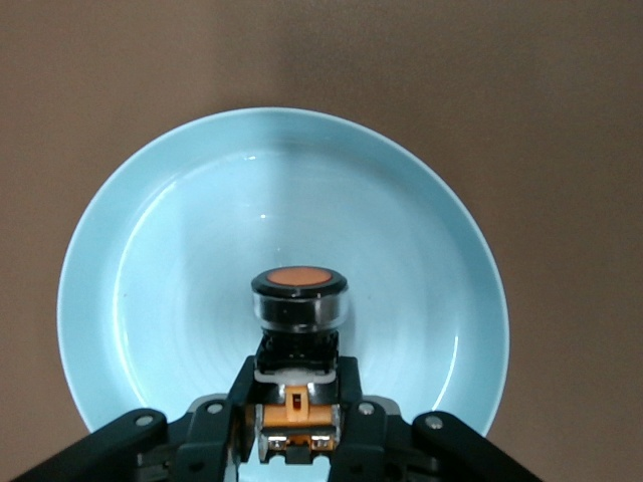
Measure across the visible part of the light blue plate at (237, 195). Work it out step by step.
True span ≈ 17.5 cm
Edges: (64, 267), (498, 272)
Span in pixels = √((498 - 64)² + (272 - 267)²) = 434 px
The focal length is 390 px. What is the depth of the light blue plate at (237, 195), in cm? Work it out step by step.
Depth = focal length × true span / span in pixels = 390 × 17.5 / 434 = 15.7 cm
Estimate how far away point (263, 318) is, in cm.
13.6
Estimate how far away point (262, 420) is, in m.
0.135
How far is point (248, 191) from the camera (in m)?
0.163
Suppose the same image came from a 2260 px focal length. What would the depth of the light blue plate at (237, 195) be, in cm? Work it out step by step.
Depth = focal length × true span / span in pixels = 2260 × 17.5 / 434 = 91.1 cm
